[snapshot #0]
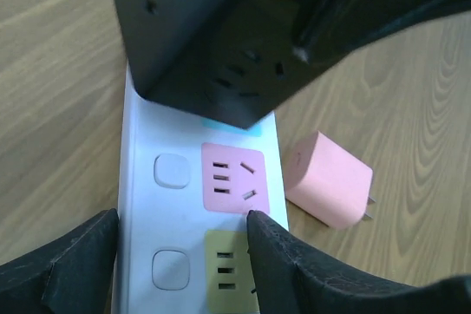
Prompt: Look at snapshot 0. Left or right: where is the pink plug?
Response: right

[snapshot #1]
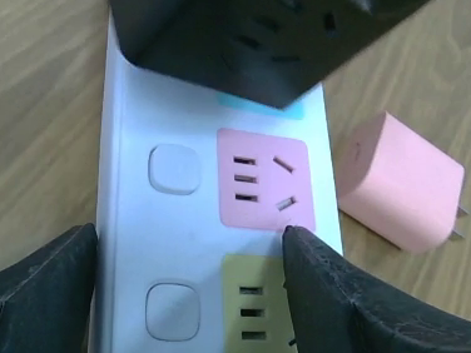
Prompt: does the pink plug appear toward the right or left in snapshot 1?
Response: right

